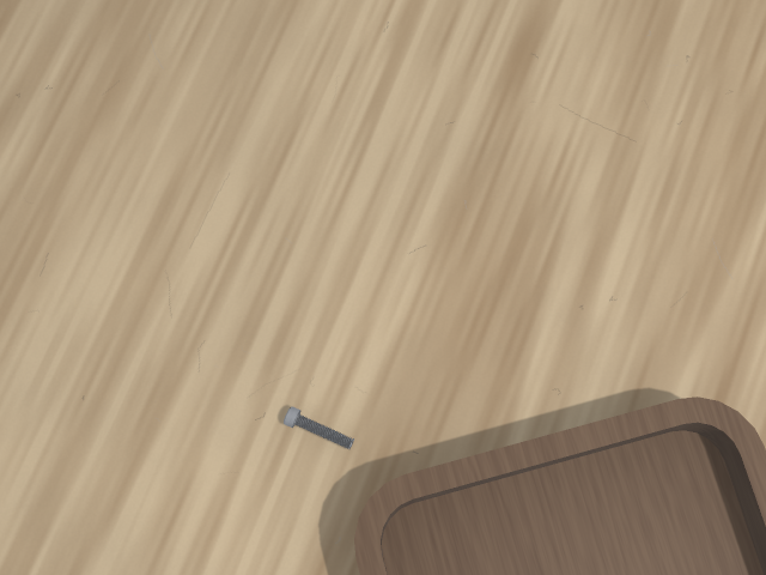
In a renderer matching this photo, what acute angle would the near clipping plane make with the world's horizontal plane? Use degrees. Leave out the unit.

15

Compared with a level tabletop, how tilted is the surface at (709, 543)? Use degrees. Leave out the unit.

0

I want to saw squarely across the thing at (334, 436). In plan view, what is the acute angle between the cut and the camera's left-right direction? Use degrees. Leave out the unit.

62

